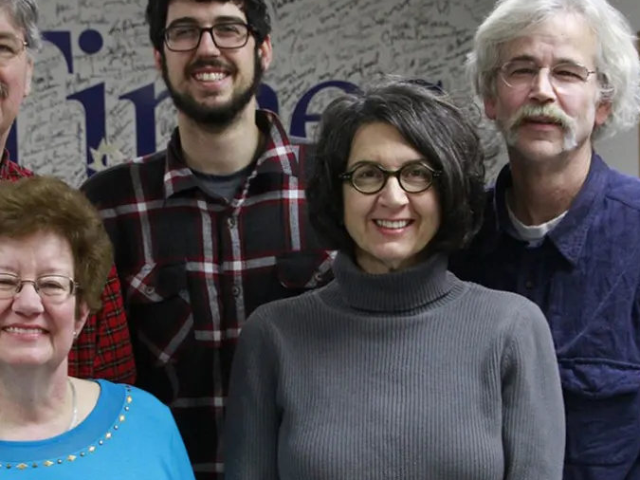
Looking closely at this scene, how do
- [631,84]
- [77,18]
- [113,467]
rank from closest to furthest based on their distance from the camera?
1. [113,467]
2. [631,84]
3. [77,18]

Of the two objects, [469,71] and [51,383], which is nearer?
[51,383]

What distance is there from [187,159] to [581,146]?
2.04 ft

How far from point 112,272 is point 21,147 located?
2.89 m

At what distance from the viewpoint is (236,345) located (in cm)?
202

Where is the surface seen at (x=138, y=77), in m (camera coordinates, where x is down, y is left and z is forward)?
(-0.57, 0.64, 4.82)

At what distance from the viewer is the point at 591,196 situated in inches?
77.0

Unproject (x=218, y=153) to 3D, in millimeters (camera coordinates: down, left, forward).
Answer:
(-137, 161, 2160)

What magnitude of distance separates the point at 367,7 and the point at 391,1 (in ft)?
0.31

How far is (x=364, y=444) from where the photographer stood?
1.71m

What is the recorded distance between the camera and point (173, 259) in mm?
2122

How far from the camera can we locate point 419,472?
66.7 inches

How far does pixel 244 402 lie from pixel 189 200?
1.55 ft

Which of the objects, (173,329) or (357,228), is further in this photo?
(173,329)

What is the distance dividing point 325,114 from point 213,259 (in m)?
0.38

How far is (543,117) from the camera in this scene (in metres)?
1.95

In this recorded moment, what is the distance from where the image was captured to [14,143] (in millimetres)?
4756

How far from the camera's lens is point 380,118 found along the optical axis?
179 centimetres

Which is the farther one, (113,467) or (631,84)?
(631,84)

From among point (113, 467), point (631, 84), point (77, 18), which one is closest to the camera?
point (113, 467)

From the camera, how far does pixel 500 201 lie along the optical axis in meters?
2.06

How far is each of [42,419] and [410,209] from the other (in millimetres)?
541

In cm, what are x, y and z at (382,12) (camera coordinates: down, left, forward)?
(-83, -23, 507)
